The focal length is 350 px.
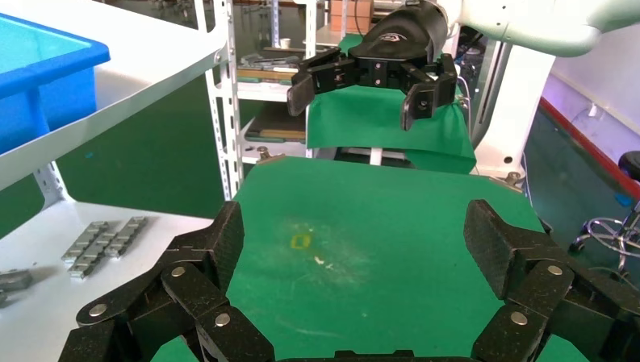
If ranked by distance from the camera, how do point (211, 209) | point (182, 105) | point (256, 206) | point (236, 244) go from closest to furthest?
point (236, 244), point (256, 206), point (211, 209), point (182, 105)

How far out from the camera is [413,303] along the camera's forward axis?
485mm

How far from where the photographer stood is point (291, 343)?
0.424 metres

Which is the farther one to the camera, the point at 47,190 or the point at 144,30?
the point at 47,190

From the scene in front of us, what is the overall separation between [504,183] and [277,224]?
50.3 centimetres

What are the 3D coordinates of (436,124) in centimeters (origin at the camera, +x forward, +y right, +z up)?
(125.4, 41.8, 20.3)

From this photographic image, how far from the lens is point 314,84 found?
1.097ft

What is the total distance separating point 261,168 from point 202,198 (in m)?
1.260

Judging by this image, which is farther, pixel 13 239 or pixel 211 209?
pixel 211 209

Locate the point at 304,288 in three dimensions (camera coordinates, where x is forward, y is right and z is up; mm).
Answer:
(496, -21, -153)

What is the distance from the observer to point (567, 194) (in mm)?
2114

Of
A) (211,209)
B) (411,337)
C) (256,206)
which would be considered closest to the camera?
(411,337)

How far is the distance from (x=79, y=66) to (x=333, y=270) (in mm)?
395

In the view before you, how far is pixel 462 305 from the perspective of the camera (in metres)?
0.484

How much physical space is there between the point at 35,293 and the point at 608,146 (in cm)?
311.4

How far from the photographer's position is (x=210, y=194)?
1.934 meters

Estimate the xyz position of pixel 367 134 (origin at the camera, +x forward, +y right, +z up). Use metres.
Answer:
(1.291, 0.176, 0.171)

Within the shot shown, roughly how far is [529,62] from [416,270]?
1.397m

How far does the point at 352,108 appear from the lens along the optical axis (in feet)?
4.132

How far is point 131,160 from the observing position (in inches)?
85.84

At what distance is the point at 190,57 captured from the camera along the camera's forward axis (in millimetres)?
526

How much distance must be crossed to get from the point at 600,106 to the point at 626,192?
0.705 m

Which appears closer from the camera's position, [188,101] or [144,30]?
[144,30]
